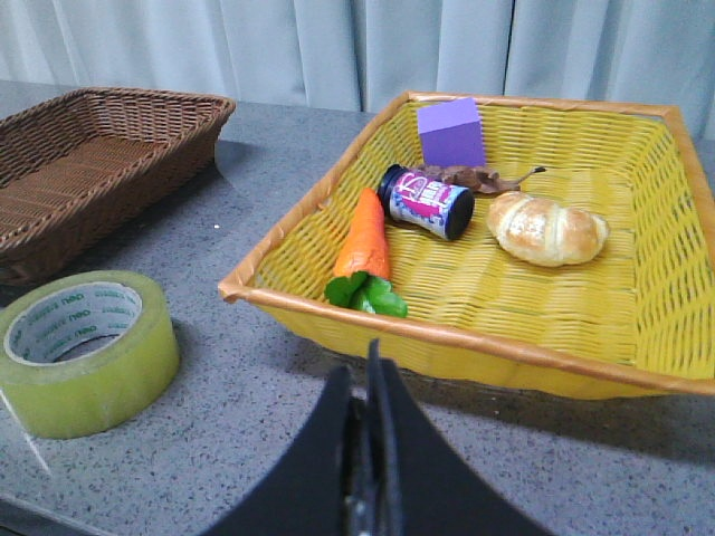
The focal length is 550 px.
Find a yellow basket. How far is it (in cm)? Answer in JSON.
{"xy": [469, 334], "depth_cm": 29.1}
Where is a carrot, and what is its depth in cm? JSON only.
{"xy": [362, 240], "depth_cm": 41.6}
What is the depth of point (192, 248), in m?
0.51
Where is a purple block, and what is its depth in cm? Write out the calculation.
Location: (451, 132)
Edges: (420, 137), (482, 131)
Size in pixels = sqrt((482 - 420)**2 + (137 - 131)**2) = 62 px
True size ~ 5.9 cm
Distance from the camera = focal length * true size / size in pixels = 550 * 5.9 / 62 = 52.3 cm
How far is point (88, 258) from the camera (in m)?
0.50
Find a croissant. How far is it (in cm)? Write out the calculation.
Location: (547, 228)
Edges: (487, 213), (600, 251)
Size in pixels = sqrt((600 - 487)**2 + (251 - 213)**2) = 119 px
True size ~ 9.2 cm
Distance from the camera = focal length * true size / size in pixels = 550 * 9.2 / 119 = 42.5 cm
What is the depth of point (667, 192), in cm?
45.3
